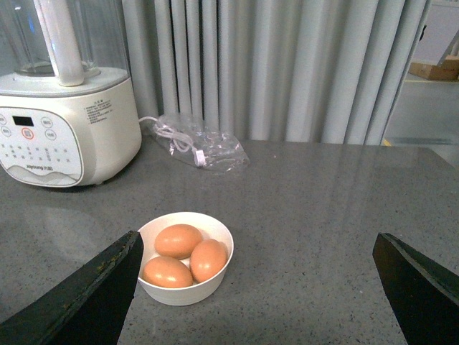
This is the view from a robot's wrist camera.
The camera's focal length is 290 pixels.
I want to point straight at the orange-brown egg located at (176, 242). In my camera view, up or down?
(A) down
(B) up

(A)

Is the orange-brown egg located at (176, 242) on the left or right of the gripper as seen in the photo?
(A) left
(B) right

(A)

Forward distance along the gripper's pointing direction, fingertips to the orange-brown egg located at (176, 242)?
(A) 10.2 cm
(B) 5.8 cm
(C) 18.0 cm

(C)

